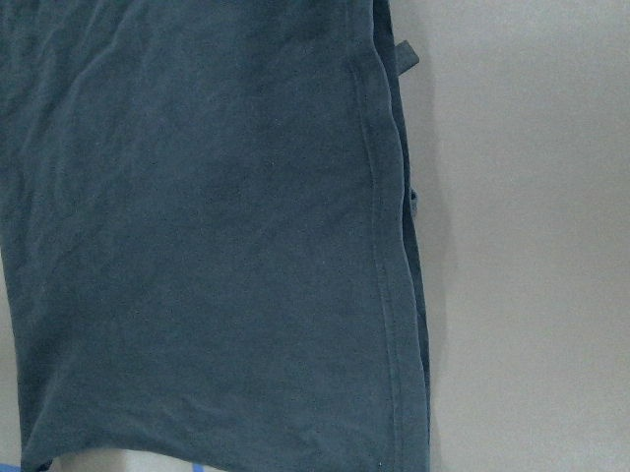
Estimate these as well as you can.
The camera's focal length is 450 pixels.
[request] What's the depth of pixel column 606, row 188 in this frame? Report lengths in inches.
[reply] roughly 9.9 inches
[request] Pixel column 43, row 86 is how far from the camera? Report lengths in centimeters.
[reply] roughly 37.5 centimeters
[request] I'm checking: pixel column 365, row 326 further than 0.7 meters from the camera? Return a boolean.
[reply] false
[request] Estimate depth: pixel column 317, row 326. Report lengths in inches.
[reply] roughly 12.2 inches
